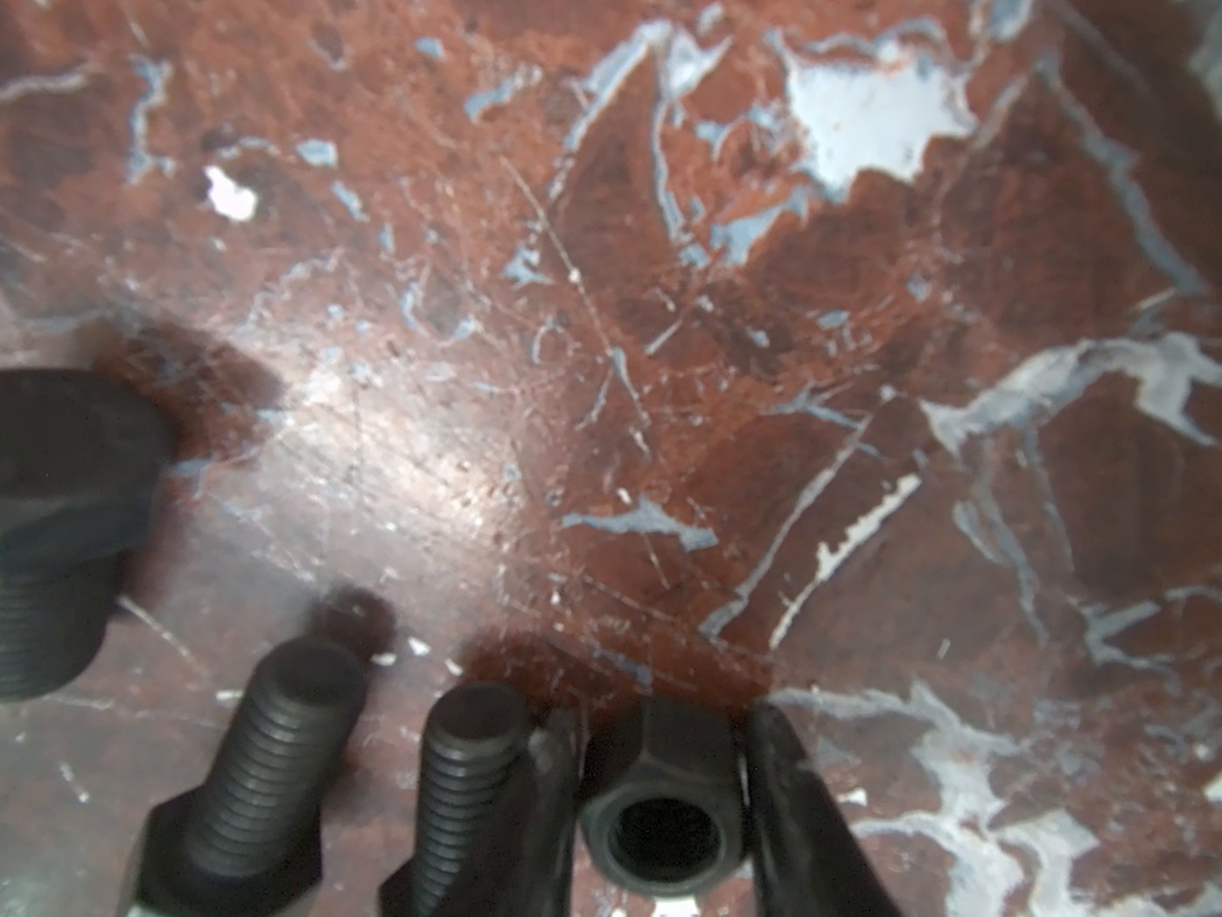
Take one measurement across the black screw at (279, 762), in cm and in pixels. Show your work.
True size ~ 1.5 cm
Edge pixels: (224, 736), (327, 785)
Size in pixels = sqrt((327 - 224)**2 + (785 - 736)**2) = 114 px
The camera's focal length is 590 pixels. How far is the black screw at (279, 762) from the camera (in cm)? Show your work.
Distance from the camera = focal length * true size / size in pixels = 590 * 1.5 / 114 = 7.8 cm
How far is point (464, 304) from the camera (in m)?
0.077
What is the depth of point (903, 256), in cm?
7.4
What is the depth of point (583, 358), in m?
0.079
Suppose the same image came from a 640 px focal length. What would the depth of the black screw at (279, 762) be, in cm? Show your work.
Distance from the camera = focal length * true size / size in pixels = 640 * 1.5 / 114 = 8.4 cm
